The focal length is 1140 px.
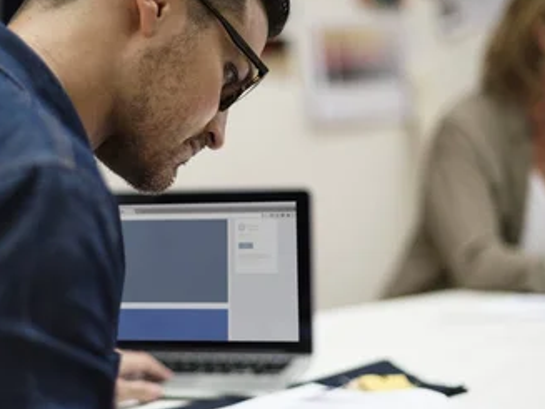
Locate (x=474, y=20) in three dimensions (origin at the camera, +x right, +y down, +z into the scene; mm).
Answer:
(700, -638, 4039)

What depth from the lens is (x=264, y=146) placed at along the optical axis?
3.58 m

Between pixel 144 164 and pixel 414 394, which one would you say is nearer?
pixel 144 164

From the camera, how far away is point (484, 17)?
13.3 ft

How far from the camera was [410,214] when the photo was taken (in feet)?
13.2

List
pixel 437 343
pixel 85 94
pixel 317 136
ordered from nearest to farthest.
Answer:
pixel 85 94
pixel 437 343
pixel 317 136

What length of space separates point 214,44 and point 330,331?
107cm

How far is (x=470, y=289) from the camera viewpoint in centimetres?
257

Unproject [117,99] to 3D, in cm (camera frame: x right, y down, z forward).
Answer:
(-14, -10, 103)

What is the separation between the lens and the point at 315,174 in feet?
12.2

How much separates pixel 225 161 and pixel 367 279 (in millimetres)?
743

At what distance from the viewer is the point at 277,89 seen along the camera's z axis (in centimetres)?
358

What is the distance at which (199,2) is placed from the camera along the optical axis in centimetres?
106

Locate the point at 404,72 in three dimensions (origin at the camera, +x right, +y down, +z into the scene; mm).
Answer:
(441, -442, 3885)

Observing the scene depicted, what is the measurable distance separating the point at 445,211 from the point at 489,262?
0.21 m

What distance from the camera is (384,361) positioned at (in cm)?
174

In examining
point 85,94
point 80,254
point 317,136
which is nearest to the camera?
point 80,254

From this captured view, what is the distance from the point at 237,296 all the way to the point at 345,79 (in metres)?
2.15

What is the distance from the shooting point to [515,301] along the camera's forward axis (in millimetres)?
2373

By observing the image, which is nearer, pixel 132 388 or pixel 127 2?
pixel 127 2

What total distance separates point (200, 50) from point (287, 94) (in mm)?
2546

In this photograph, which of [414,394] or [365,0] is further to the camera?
[365,0]

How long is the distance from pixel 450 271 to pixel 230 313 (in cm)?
123
